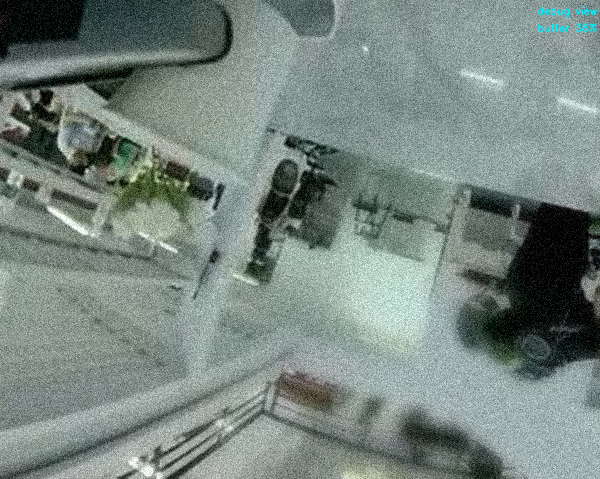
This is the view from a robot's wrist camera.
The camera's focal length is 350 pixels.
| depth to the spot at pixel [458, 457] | 4.4 m |
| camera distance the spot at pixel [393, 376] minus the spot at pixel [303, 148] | 1.5 m |
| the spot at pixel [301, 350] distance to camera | 5.4 m |
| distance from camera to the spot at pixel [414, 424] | 4.7 m |
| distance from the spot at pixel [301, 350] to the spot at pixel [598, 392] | 3.9 m |
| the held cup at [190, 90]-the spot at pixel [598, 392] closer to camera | the held cup at [190, 90] |
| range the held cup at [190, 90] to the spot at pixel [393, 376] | 5.2 m |
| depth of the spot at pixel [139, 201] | 0.6 m |
